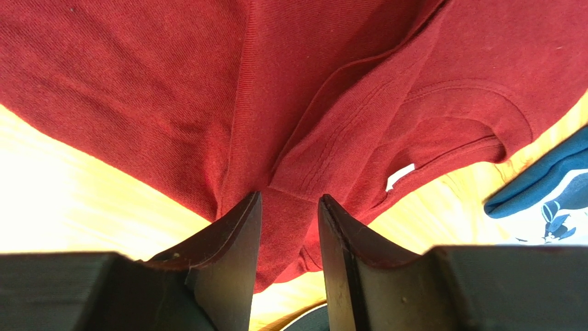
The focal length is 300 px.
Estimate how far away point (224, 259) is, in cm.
7.0
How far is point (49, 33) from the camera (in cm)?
10.3
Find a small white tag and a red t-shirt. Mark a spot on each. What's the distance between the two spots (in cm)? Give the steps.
Small white tag: at (409, 168), depth ≈ 20.5 cm
Red t-shirt: at (282, 98), depth ≈ 14.0 cm
Difference in the image plane ≈ 9.3 cm
Depth difference = 20.5 − 14.0 = 6.5 cm
Total distance = √(difference in the image plane² + depth difference²) = √(9.3² + 6.5²) = 11.3 cm
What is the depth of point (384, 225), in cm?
26.1
